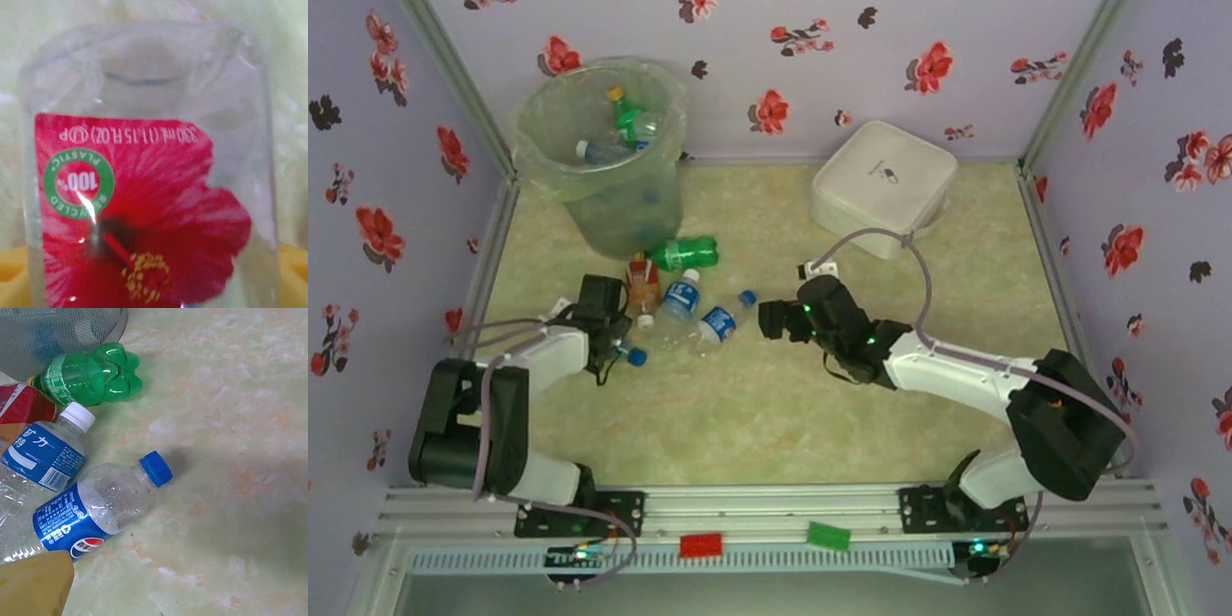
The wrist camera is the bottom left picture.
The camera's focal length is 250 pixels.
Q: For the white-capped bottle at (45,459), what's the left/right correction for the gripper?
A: Left: 138 millimeters.
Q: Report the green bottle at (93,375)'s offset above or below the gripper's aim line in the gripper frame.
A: Up: 46 millimeters.
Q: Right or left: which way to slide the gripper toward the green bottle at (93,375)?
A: Left.
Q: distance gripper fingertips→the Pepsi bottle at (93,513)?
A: 125 millimeters.
